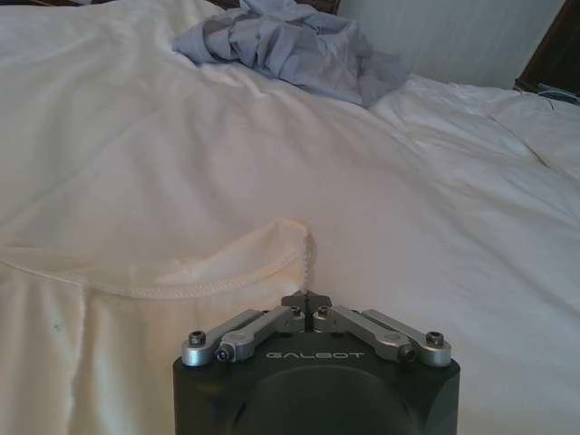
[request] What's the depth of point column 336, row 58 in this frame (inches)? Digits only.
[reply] 28.2
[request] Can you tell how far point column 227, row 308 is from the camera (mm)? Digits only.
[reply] 238
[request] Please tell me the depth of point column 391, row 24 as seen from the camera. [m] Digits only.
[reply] 2.776
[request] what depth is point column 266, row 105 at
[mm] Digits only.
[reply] 543
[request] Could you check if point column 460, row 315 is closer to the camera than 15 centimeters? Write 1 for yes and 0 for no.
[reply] 0
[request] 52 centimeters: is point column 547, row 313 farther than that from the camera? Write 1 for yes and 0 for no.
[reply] 0
